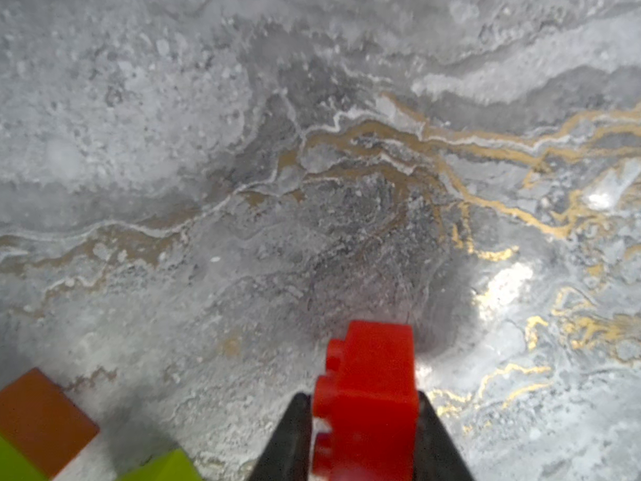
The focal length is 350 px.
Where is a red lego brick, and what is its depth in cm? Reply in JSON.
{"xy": [365, 390], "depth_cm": 7.7}
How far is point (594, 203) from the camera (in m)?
0.096
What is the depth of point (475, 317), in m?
0.105
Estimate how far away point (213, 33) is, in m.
0.097
